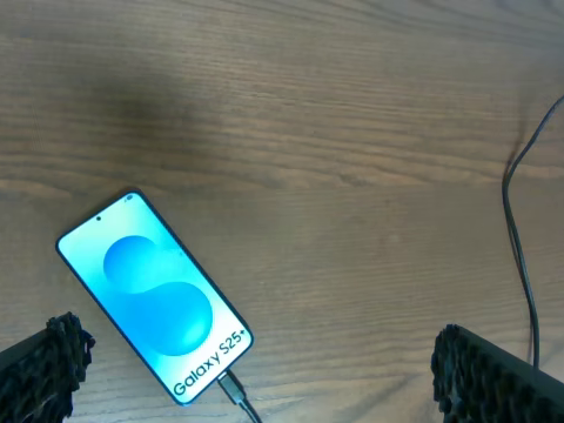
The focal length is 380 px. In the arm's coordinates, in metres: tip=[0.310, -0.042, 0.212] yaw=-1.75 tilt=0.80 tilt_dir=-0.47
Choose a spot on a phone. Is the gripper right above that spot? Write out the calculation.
Phone: at (178, 321)
Spot straight below the gripper: (179, 335)
Error right in the image ≈ -0.002 m
Error up in the image ≈ 0.010 m
Image right, in the arm's axes = (cos(yaw), sin(yaw)) = (cos(-1.75), sin(-1.75)) = (-0.178, -0.984)
Image up, in the arm's axes = (-sin(yaw), cos(yaw)) = (0.984, -0.178)
Move = error right × image right + error up × image up = -0.002 × (-0.178, -0.984) + 0.010 × (0.984, -0.178) = (0.010, 0.000) m
Target = tip + move = (0.310, -0.042) + (0.010, 0.000) = (0.320, -0.042) m
Length of the move = √(0.010² + 0.000²) = 0.010 m
Lined up (within 0.02 m)? 0.010 < 0.02, so yes
